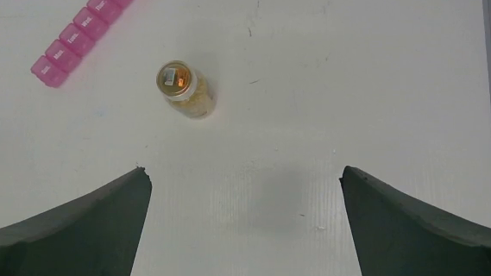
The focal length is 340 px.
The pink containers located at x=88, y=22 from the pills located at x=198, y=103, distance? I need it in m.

0.206 m

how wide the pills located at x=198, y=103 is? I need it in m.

0.046 m

